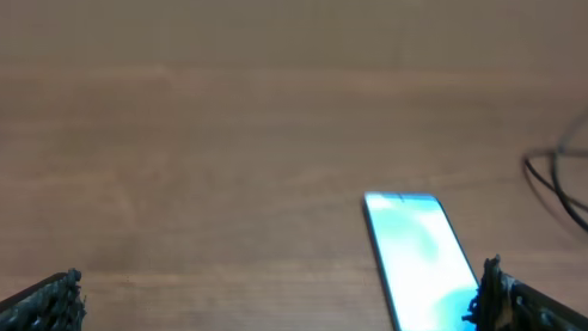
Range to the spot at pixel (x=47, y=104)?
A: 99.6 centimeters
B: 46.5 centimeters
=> B
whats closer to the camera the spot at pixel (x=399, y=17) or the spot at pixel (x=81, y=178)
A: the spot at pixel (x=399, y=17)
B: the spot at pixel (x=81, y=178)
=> B
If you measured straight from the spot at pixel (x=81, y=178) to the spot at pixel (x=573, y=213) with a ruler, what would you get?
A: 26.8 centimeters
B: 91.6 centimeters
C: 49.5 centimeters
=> C
